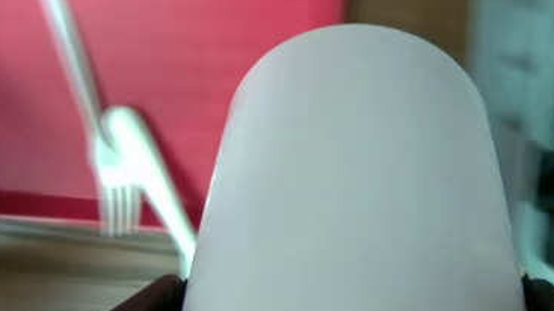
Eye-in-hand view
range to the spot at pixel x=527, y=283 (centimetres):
9
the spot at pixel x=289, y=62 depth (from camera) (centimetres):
11
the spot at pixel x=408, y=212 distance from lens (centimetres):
8
